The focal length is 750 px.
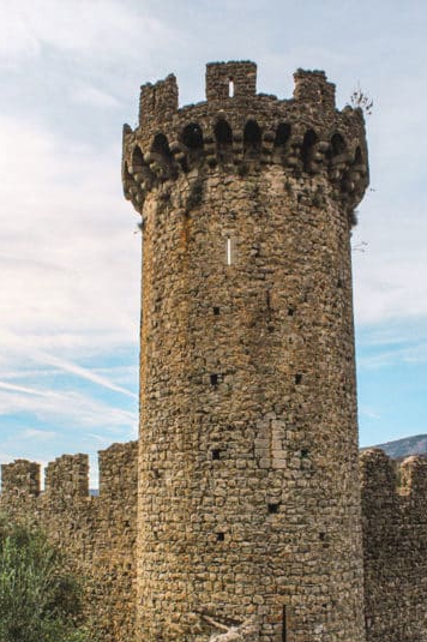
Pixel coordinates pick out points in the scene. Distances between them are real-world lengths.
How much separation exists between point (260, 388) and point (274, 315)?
1433 mm

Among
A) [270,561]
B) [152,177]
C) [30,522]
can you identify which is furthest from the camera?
[30,522]

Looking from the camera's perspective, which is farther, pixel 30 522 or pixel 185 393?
pixel 30 522

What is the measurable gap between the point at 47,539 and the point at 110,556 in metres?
2.27

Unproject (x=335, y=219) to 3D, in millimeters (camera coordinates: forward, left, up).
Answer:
(15677, -2484, 2071)

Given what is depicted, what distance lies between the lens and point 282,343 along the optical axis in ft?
46.6

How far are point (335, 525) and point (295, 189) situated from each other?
655 centimetres

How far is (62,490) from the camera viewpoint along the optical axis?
1940cm

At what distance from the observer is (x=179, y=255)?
15022 millimetres

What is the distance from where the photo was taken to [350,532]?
1455cm

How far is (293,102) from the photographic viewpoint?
15082 mm

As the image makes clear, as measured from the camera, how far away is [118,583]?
17527 mm

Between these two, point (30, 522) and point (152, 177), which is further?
point (30, 522)

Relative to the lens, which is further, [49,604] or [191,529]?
[49,604]

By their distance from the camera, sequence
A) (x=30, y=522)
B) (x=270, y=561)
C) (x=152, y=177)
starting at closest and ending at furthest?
(x=270, y=561) < (x=152, y=177) < (x=30, y=522)

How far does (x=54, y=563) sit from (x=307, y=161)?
1129cm

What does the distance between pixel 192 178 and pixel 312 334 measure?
3916 mm

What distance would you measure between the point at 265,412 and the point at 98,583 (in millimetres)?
7290

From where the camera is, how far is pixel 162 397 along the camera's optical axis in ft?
48.2

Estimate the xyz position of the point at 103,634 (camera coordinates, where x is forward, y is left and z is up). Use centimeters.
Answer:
(1752, 265, -758)

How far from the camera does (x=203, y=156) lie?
593 inches

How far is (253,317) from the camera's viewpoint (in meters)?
14.2

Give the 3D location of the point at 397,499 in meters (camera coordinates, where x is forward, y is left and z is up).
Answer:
(17.74, -4.39, -4.25)
